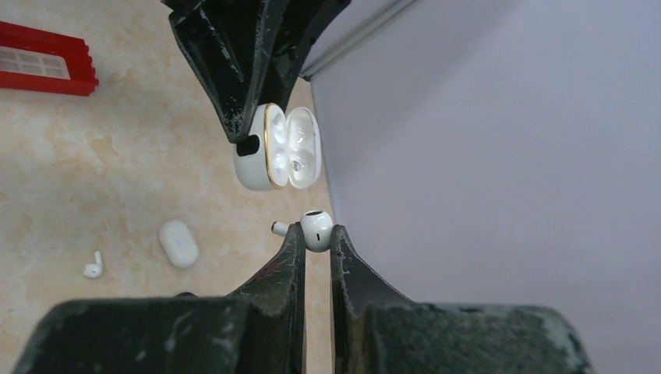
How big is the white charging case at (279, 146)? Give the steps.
Actual size ≈ 5.2 cm
Edges: (235, 149), (320, 144)
Size in pixels = √((320 - 235)² + (149 - 144)²) = 85 px
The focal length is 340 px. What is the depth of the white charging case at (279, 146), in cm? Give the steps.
Distance from the camera = focal length × actual size / size in pixels = 340 × 5.2 / 85 = 20.8 cm
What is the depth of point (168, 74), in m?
0.55
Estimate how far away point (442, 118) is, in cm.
67.0
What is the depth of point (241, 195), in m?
0.58
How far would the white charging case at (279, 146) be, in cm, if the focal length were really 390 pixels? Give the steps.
Distance from the camera = focal length × actual size / size in pixels = 390 × 5.2 / 85 = 23.9 cm
